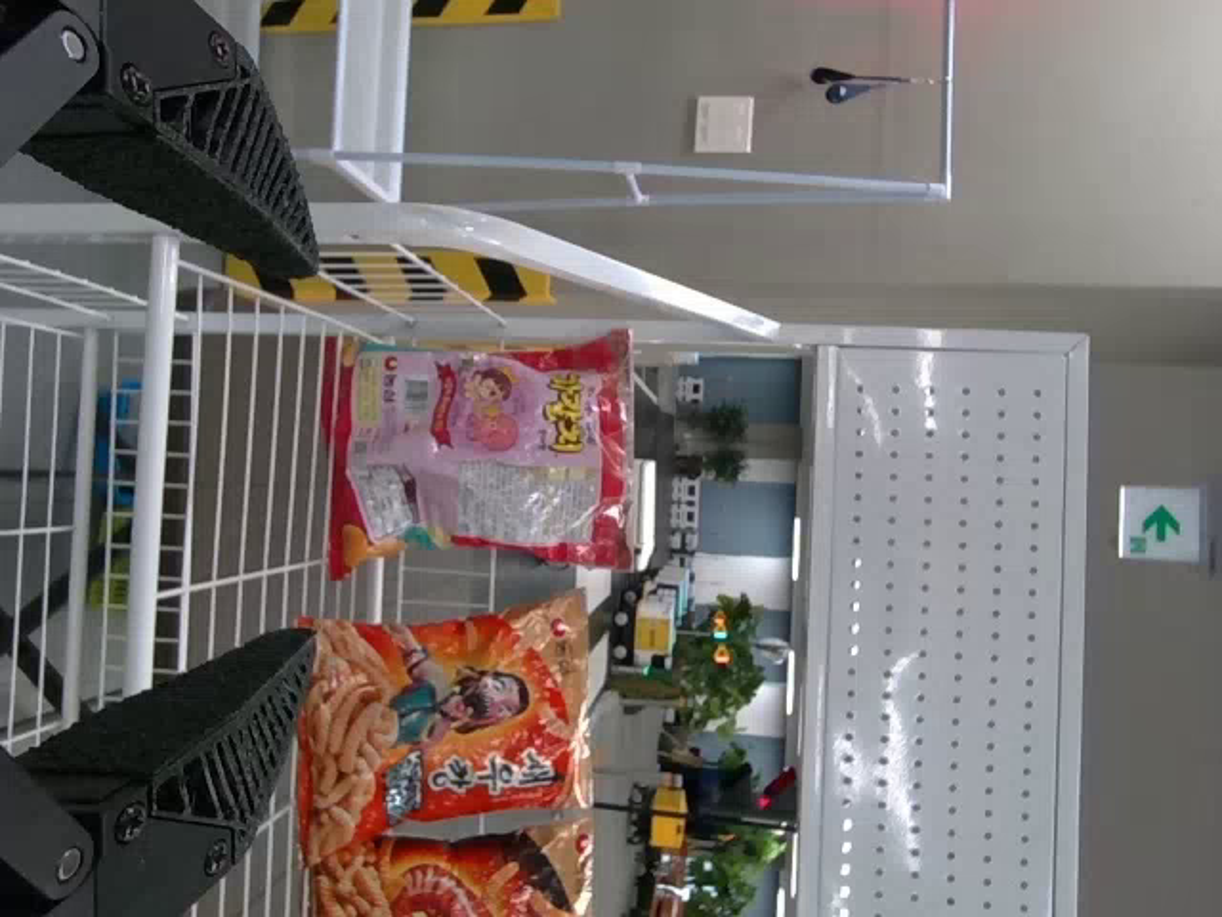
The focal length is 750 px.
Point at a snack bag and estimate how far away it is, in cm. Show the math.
Location: (478, 449)
Edges: (334, 460), (630, 448)
Size in pixels = √((630 - 334)² + (460 - 448)²) = 296 px
True size ≈ 20.7 cm
Distance = focal length × true size / size in pixels = 750 × 20.7 / 296 = 52.4 cm
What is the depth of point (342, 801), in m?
0.497
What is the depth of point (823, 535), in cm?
55.3
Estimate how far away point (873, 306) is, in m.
1.617
